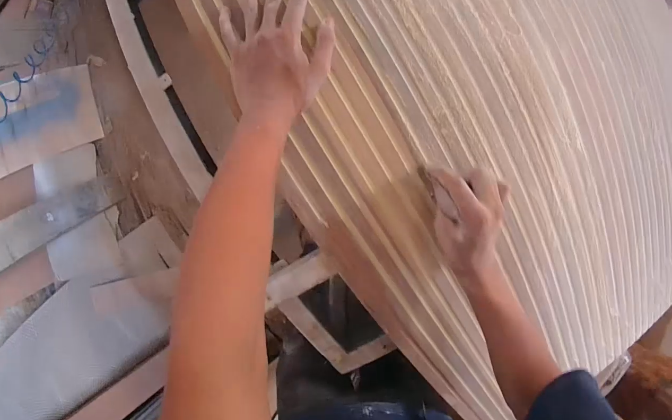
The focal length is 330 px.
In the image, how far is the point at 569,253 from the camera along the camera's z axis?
0.400 m

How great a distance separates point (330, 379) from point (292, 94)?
538 mm

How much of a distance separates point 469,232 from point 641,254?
43.4cm

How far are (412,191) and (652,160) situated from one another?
438 mm

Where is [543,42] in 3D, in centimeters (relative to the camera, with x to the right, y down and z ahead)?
(25.6, -21.2, 31.1)

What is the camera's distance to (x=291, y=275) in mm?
449

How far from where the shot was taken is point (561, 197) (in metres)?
0.372

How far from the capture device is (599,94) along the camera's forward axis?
32.5 cm

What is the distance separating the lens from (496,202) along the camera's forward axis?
31.4 centimetres

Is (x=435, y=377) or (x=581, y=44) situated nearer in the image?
(x=581, y=44)

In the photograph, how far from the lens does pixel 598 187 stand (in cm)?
36.7

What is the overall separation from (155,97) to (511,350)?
1.859 feet

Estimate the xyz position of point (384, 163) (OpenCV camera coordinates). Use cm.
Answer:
(5.5, -5.3, 36.7)

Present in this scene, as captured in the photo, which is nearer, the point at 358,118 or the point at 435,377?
the point at 358,118

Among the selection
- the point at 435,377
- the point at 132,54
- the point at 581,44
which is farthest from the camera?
the point at 435,377

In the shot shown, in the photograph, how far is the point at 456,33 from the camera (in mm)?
317

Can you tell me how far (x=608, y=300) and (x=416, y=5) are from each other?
1.953 feet

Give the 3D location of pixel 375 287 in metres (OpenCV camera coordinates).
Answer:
(0.049, 0.102, 0.415)

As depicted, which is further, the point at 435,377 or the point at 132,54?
the point at 435,377

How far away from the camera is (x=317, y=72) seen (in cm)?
31.5

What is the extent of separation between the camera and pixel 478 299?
1.110 ft

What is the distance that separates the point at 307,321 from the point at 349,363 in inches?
4.45

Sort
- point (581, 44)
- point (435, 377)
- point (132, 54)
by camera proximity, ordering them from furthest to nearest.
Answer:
point (435, 377), point (132, 54), point (581, 44)
